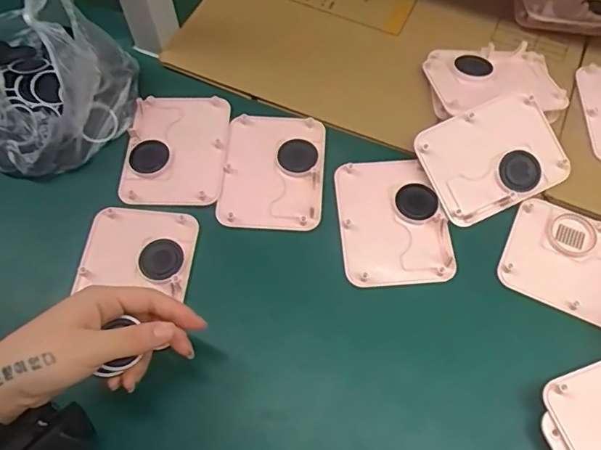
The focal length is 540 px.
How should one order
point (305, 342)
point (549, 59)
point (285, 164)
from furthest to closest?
point (549, 59)
point (285, 164)
point (305, 342)

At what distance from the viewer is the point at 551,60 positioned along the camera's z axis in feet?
1.899

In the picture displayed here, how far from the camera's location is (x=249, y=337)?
455 millimetres

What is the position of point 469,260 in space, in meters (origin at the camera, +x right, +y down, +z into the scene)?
(0.149, 0.032, 0.473)

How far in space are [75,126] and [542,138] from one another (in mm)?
444

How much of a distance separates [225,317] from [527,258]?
27.0 centimetres

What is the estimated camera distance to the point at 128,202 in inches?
19.83

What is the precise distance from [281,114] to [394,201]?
150 millimetres

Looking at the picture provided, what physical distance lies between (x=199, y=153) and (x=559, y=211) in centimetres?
34.1

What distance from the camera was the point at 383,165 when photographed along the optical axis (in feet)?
1.693

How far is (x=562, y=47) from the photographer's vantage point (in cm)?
59.1

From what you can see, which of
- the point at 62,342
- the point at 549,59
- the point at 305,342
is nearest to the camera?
the point at 62,342

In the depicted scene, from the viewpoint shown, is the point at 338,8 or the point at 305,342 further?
the point at 338,8

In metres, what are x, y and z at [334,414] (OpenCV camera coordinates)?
(0.028, 0.155, 0.437)

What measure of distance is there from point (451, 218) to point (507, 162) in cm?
7.4

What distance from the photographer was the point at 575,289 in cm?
46.1

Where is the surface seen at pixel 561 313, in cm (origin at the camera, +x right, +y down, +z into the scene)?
(22.1, 7.5, 45.4)

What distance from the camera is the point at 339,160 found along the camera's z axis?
1.707 feet

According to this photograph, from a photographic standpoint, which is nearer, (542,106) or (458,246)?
(458,246)

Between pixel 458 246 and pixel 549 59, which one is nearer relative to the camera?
pixel 458 246

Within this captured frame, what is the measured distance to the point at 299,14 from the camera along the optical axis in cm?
61.7

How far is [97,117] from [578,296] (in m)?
0.474

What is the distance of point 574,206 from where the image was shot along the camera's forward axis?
0.492 meters
